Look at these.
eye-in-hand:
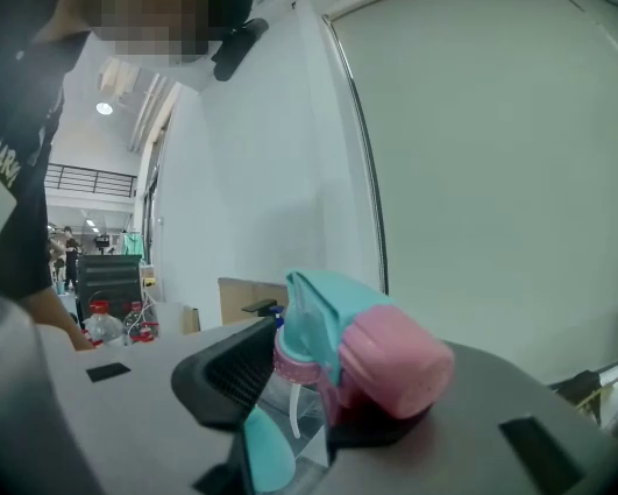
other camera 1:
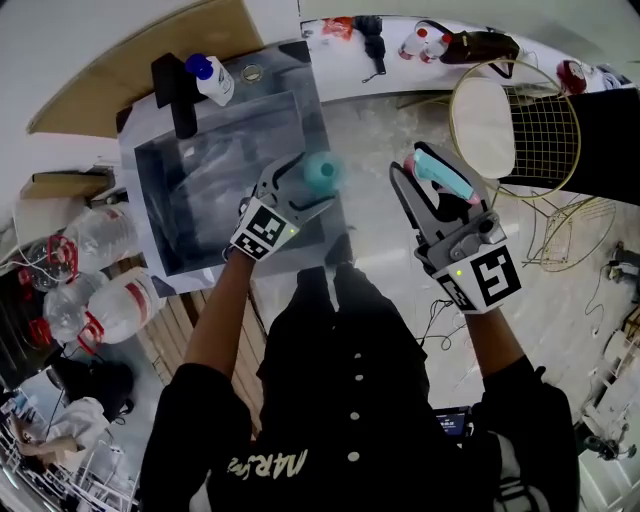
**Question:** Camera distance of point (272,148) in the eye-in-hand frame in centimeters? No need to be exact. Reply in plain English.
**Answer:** 62 centimeters from the camera.

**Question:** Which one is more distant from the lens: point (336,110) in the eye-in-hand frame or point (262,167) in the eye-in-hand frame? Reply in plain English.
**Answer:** It's point (262,167) in the eye-in-hand frame.

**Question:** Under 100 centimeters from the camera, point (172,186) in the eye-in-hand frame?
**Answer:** No.

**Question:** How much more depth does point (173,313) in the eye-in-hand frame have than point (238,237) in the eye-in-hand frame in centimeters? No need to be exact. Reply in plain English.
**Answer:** Roughly 30 centimeters.

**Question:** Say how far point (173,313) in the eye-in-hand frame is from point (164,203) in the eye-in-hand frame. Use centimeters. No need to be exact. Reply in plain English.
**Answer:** Just about 118 centimeters.

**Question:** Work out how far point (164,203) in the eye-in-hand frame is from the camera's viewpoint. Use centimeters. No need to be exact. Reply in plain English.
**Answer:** Its depth is about 150 centimeters.

